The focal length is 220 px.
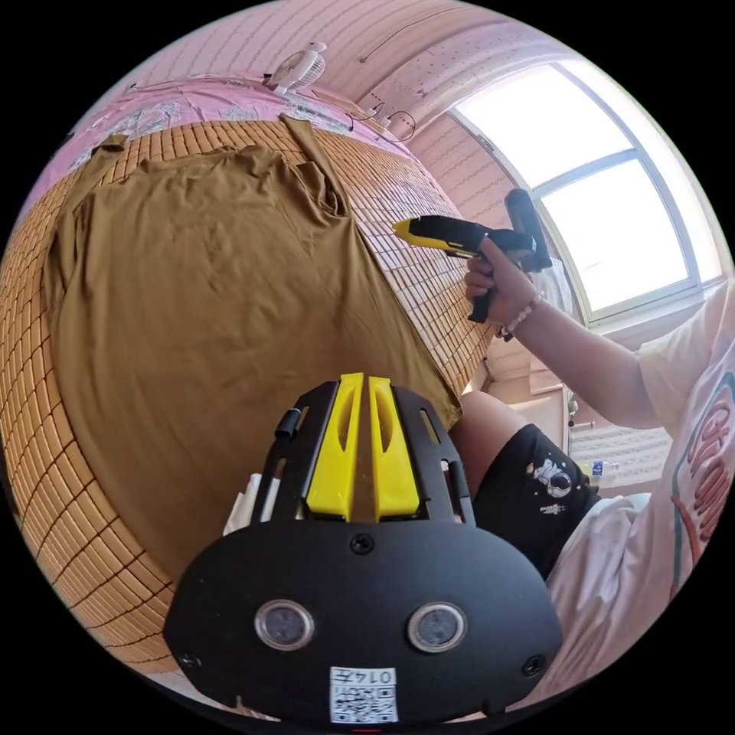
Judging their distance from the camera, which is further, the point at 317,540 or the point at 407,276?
the point at 407,276

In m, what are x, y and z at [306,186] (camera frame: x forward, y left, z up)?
(0.284, 0.115, 0.333)

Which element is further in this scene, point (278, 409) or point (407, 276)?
point (407, 276)

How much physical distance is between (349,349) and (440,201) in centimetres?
86.8

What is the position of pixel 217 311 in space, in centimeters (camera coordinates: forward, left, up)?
(18.0, 15.5, 6.4)

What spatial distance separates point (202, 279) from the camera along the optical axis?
6.83 inches

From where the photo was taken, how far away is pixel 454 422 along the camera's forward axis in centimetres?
36.7

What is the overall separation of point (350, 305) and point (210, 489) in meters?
0.263

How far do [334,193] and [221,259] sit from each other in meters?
0.250

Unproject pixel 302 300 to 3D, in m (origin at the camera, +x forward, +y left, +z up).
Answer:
(0.241, 0.082, 0.088)

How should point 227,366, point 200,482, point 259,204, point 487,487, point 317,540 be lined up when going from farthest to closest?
point 487,487 → point 259,204 → point 227,366 → point 200,482 → point 317,540

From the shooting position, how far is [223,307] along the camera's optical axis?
184 mm

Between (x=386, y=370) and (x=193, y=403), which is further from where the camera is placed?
(x=386, y=370)

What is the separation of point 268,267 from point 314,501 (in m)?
0.256

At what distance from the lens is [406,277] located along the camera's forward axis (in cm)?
38.3

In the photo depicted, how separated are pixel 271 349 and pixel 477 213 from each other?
169.8 cm

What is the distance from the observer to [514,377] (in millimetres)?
1796

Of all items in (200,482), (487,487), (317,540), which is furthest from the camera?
(487,487)

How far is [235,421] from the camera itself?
171 millimetres

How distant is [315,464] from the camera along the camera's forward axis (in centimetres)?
7.2

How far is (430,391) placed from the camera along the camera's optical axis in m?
0.338

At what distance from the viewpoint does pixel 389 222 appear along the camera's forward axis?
0.407 meters

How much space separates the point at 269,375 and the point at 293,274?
131 mm
